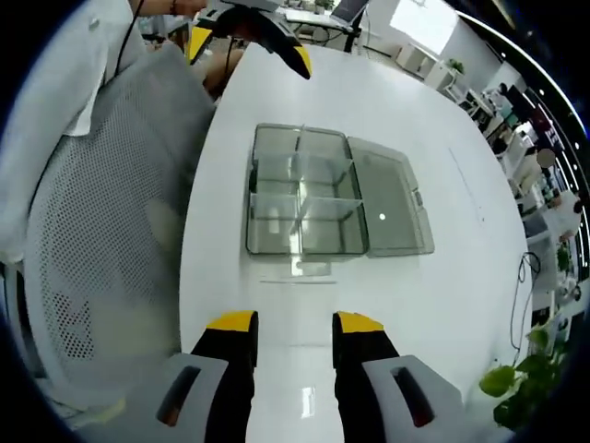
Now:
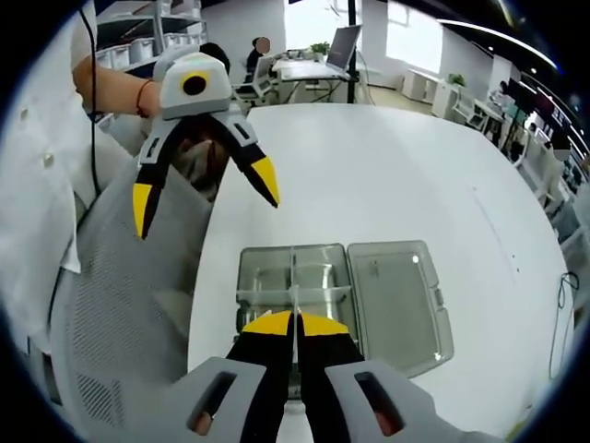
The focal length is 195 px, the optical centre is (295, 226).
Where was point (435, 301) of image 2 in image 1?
[416, 202]
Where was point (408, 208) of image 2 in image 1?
[392, 135]
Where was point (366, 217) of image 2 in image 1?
[357, 131]
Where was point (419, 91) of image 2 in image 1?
[414, 64]
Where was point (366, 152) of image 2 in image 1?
[359, 89]
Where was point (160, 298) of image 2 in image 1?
[160, 176]
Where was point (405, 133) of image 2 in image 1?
[395, 86]
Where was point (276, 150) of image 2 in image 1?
[278, 72]
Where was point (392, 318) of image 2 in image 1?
[383, 201]
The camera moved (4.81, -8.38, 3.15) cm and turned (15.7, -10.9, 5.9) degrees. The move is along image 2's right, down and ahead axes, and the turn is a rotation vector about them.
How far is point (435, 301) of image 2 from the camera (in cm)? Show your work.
Same point in image 1: (416, 202)
Lens distortion: too large to triangulate
Estimated depth ~ 17.6 cm
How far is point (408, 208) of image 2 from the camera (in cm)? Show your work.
Same point in image 1: (392, 135)
Lens distortion: too large to triangulate
Estimated depth ~ 29.7 cm
